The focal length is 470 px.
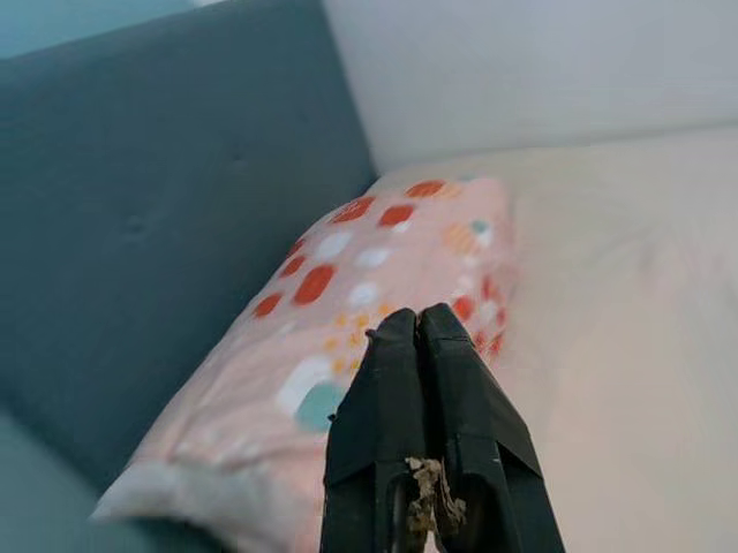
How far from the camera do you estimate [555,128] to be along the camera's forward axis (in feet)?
3.10

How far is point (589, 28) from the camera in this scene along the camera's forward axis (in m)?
0.84

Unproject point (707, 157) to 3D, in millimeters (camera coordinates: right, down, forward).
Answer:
(579, -196, 800)

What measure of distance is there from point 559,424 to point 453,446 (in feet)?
1.53

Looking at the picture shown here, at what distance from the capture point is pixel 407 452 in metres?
0.07

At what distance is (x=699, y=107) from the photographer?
0.85 m

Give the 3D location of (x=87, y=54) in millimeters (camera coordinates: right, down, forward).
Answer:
(-328, -251, 538)

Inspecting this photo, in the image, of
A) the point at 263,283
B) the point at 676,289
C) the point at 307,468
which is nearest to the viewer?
the point at 307,468

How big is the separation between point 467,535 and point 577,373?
51.0cm

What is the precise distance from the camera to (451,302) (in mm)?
508

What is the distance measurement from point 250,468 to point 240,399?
0.07 m

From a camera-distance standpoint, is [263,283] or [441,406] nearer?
[441,406]

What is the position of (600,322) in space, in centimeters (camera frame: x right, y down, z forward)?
(28.0, 6.1, 56.7)

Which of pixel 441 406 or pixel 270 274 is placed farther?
pixel 270 274

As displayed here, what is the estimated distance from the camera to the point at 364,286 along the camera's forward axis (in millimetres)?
532

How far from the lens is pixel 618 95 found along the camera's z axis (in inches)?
34.59

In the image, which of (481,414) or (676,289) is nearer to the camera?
(481,414)

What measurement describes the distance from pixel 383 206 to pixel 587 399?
1.189 ft

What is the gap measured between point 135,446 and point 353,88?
2.738ft

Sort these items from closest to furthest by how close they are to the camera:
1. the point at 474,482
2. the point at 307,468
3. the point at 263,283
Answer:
the point at 474,482 → the point at 307,468 → the point at 263,283

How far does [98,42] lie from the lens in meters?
0.55

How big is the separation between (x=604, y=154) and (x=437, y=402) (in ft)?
3.13

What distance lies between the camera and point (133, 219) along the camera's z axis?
574mm
